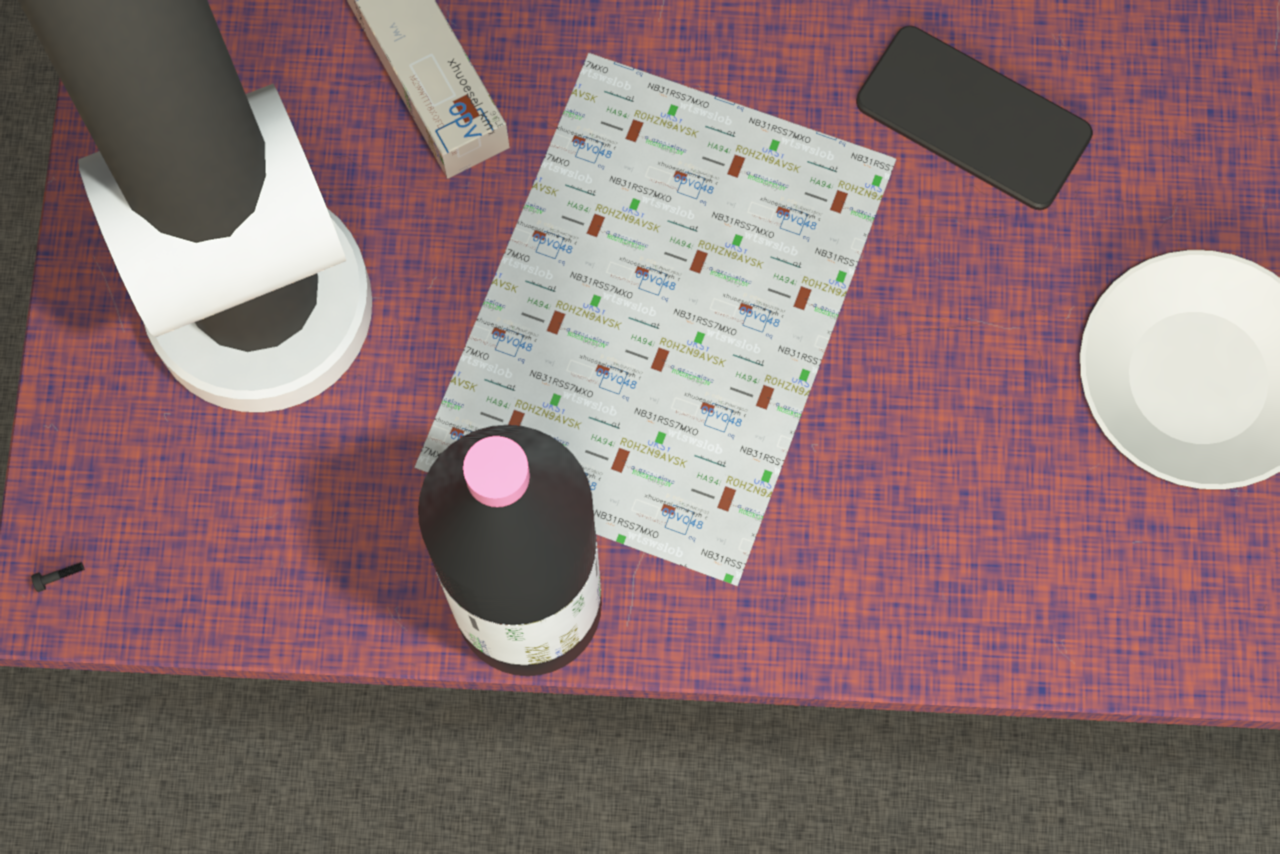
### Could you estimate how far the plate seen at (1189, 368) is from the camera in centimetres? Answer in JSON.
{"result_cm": 137}

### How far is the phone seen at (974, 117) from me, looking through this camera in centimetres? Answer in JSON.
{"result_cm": 142}

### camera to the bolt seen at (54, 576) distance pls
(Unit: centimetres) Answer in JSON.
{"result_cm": 133}

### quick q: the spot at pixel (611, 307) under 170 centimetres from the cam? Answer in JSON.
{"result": true}

